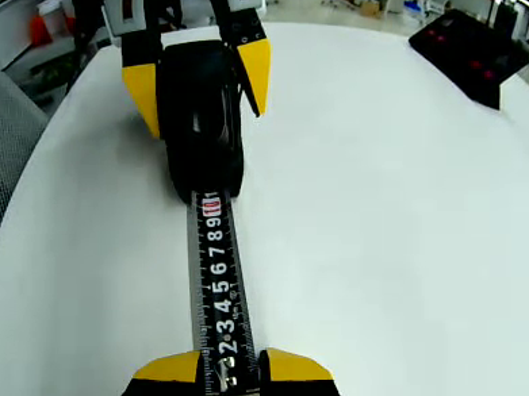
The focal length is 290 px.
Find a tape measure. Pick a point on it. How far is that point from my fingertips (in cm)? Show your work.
Where the fingertips would meet: pixel (241, 340), depth ≈ 12.5 cm
Tape measure: pixel (222, 326), depth ≈ 12.0 cm
Ahead = object depth - fingertip depth = 12.0 - 12.5 = -0.5 cm
Right of the fingertips ≈ -0.8 cm
Down from the fingertips ≈ -1.0 cm
Distance = √(ahead² + right² + down²) = √((-0.5)² + (-0.8)² + (-1.0)²) = 1.4 cm
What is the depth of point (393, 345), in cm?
12.0
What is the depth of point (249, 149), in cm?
21.2
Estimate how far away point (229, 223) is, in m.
0.156
